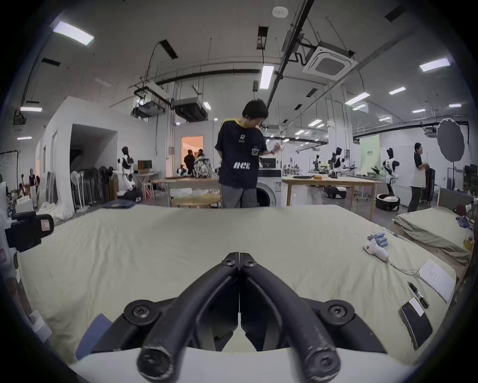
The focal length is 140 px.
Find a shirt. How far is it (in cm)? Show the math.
Position in the image: (241, 145)
Opposite edges: (229, 186), (246, 127)
Apparent span = sqrt((246 - 229)^2 + (186 - 127)^2) = 61 px
True span ≈ 58.5 cm
Depth = focal length * true span / apparent span = 140 * 58.5 / 61 = 134.3 cm
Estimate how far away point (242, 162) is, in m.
1.293
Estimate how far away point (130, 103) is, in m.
4.040
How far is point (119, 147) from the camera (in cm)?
358.7
